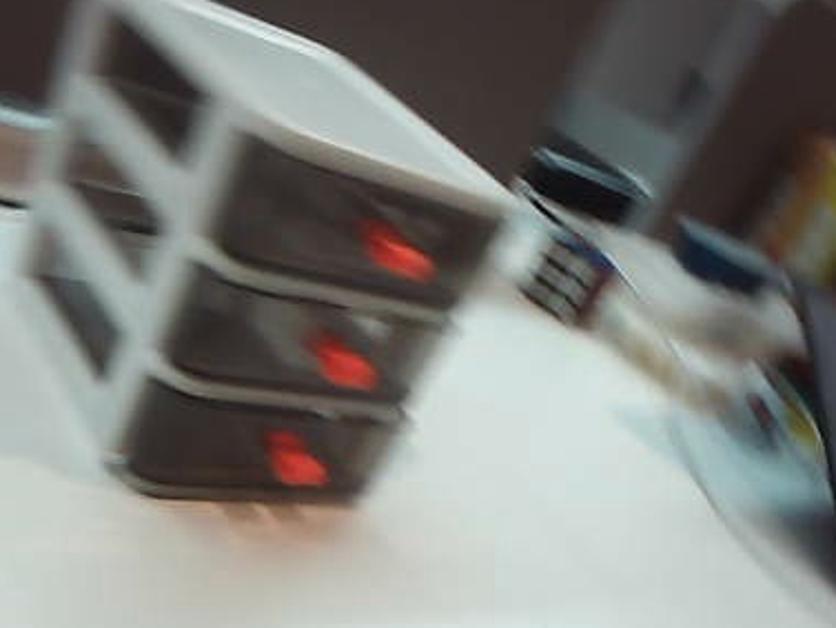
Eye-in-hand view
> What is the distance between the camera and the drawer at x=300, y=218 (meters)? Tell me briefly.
The drawer at x=300, y=218 sits 0.367 meters from the camera.
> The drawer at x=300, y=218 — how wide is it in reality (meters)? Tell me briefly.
In reality, the drawer at x=300, y=218 is 0.040 meters wide.
